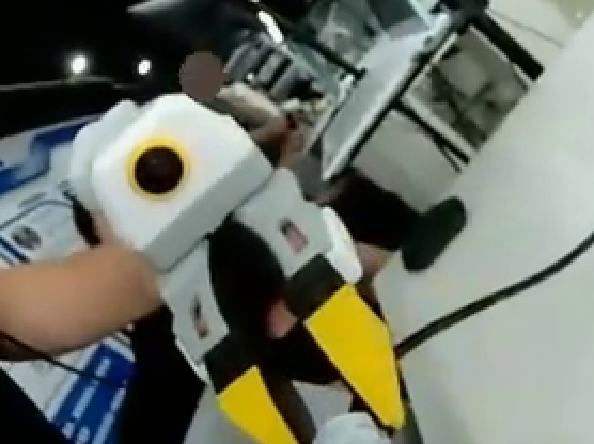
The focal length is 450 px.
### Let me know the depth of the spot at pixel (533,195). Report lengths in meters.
0.387 meters

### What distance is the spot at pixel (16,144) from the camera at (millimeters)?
2472 millimeters

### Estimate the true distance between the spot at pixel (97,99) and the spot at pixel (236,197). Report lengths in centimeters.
377.2 centimeters

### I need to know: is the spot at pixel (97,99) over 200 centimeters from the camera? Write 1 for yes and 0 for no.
1

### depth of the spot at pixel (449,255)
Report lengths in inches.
18.3 inches

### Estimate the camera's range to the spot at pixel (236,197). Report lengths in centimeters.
20.3 centimeters

